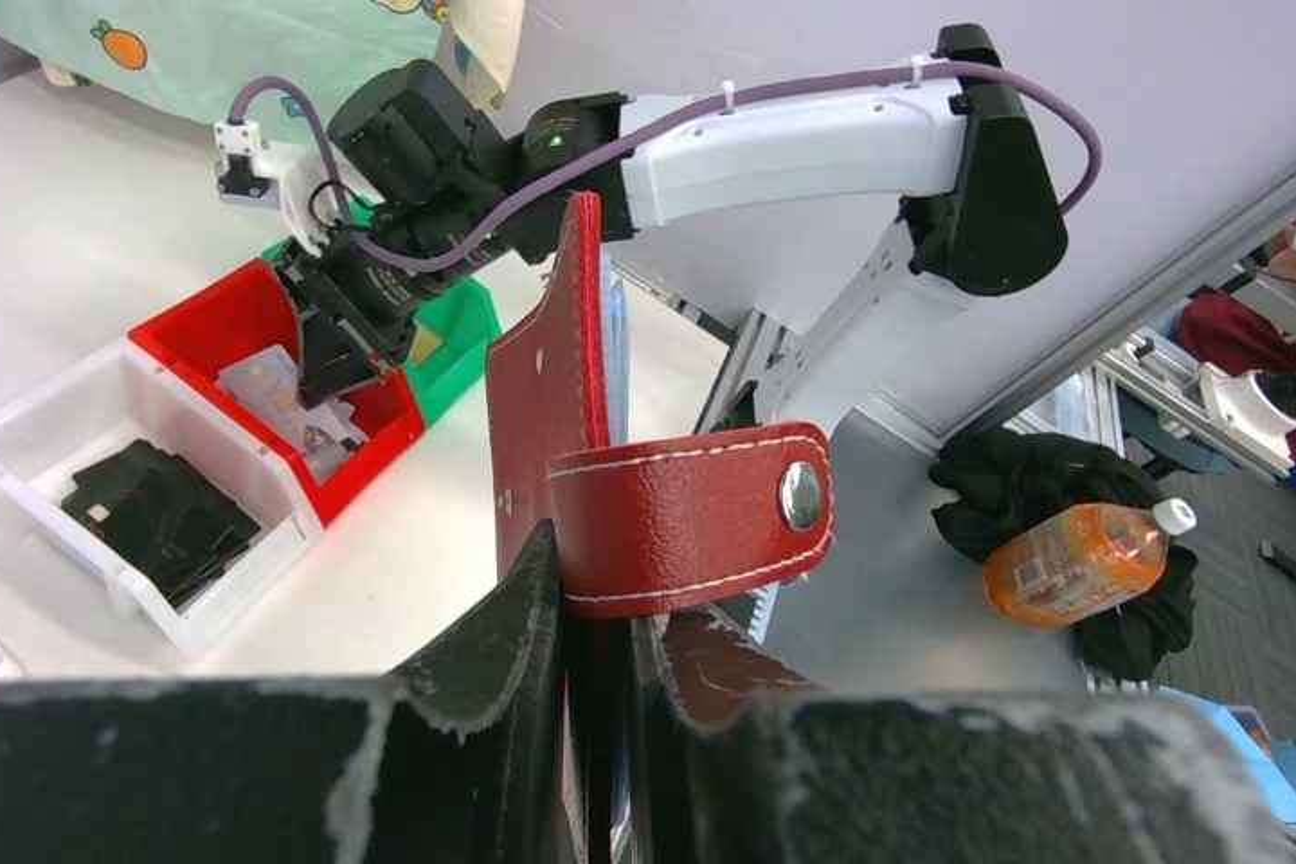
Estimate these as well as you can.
The orange bottle is the target. Which way does the red cover at pixel 675,539 have to move in the image to reach it, right or left?
right
Is the orange bottle under 0.072 m wide? (Y/N)
N
Is the red cover at pixel 675,539 farther from the camera than the orange bottle? Answer farther if so, closer if not.
closer
